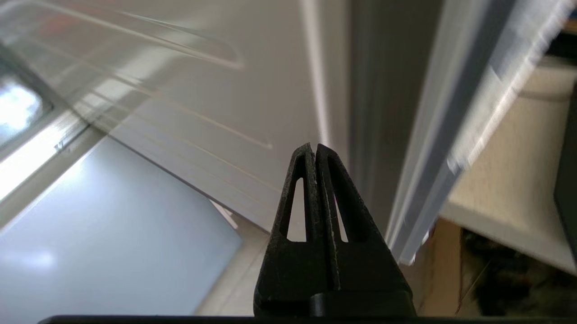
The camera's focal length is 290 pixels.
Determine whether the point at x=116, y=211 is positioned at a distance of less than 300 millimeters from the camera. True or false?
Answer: False
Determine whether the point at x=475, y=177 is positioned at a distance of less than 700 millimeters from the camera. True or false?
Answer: True
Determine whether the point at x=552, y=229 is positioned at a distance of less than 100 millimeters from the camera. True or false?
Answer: False
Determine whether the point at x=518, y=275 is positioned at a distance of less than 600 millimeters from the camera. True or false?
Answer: False
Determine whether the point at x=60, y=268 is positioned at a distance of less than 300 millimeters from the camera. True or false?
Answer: False
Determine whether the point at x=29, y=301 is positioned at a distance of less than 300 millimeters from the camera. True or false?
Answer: False
